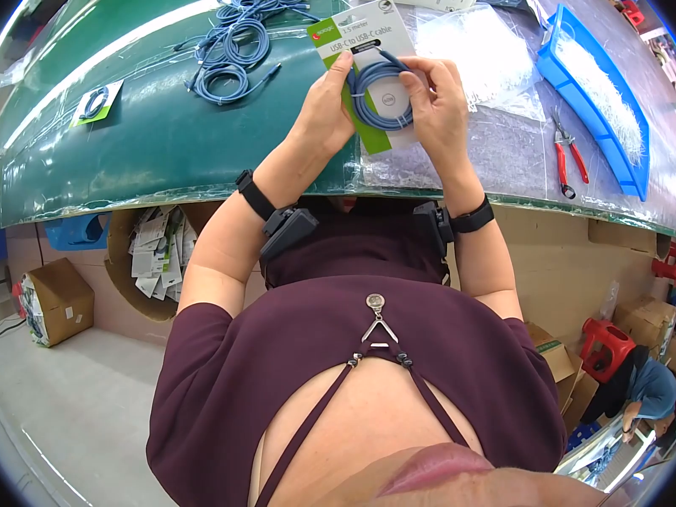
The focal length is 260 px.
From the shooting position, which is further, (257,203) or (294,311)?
(257,203)

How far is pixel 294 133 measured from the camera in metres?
0.248

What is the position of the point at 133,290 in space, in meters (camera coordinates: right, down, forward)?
(-0.807, 0.152, 0.782)

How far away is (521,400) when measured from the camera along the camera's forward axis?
0.150 meters

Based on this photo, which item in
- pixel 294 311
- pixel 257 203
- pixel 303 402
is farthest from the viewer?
pixel 257 203

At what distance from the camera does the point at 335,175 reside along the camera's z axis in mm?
354

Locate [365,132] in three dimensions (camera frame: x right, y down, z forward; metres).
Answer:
(0.034, -0.147, 0.291)

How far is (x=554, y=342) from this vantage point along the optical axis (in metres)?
0.875

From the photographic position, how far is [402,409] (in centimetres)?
16.2

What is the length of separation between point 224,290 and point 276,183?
0.456ft

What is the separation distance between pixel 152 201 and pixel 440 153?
451 millimetres

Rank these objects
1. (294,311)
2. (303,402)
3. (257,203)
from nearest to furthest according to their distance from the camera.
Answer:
(303,402) → (294,311) → (257,203)

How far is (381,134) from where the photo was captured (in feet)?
0.957

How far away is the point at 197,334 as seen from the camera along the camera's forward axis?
0.212 metres

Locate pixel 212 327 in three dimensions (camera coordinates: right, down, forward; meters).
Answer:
(-0.120, 0.071, 0.221)

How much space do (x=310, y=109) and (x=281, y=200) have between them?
0.351 ft

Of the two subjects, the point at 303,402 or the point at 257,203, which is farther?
the point at 257,203

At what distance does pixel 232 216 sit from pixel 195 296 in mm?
102

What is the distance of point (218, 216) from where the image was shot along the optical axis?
292mm

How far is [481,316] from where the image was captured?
0.704 feet

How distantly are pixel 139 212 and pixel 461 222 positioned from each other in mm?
1082

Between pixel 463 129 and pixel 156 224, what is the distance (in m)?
0.958
